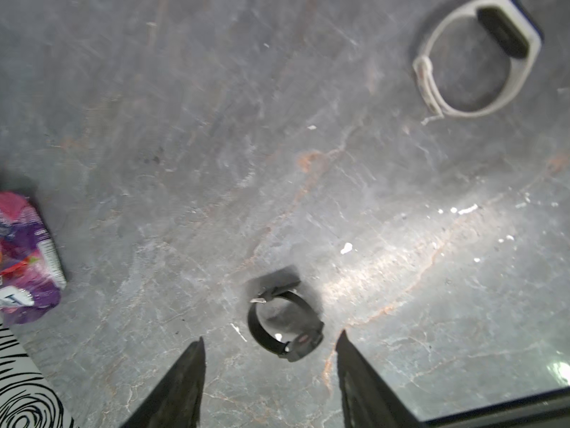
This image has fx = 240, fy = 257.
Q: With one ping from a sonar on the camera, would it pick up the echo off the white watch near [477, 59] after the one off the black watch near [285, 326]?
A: no
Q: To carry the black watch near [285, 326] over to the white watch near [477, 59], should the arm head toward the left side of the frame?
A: no
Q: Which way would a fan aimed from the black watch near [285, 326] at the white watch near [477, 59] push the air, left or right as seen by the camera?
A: right
